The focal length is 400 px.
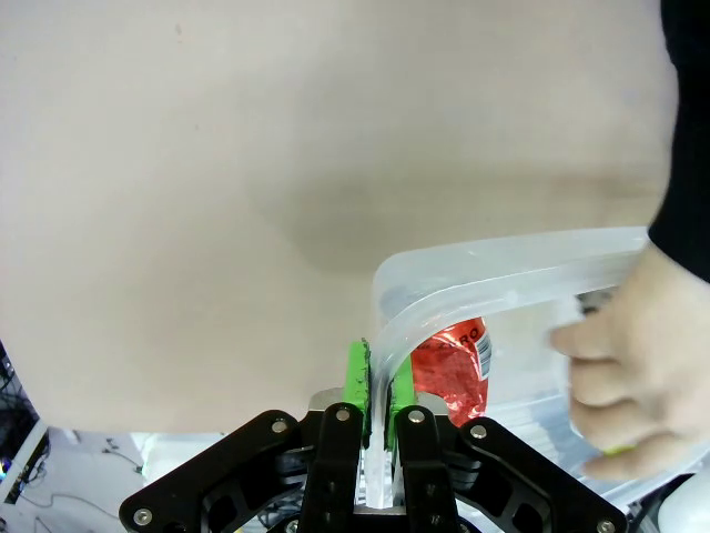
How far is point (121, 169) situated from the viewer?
31.5cm

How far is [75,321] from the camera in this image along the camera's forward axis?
1.205ft

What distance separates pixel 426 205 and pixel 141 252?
0.272m

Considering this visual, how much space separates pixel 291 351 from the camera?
1.327ft

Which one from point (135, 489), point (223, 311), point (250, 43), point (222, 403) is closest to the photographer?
point (250, 43)

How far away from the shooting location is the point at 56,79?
0.890ft

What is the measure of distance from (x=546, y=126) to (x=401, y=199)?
6.33 inches

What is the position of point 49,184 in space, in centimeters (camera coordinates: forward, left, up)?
(30.9, 30.1, 8.6)

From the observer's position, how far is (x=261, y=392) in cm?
42.2

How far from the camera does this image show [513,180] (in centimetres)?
35.6

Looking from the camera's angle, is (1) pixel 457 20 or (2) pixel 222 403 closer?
(1) pixel 457 20

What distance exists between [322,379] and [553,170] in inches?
12.66

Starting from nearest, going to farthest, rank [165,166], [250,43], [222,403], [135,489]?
[250,43]
[165,166]
[222,403]
[135,489]

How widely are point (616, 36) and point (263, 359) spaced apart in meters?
0.508

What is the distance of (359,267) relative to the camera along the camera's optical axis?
0.375m

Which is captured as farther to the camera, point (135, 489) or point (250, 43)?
point (135, 489)

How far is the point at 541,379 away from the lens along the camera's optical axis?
44.6cm

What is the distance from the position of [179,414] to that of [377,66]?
42.6 cm

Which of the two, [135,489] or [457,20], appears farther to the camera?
[135,489]

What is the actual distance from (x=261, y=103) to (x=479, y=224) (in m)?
0.227

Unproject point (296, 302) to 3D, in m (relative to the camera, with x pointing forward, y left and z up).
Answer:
(0.383, 0.056, -0.029)

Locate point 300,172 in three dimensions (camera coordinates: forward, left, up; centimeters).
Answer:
(33.6, 4.7, 8.5)

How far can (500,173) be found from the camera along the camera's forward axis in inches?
13.87
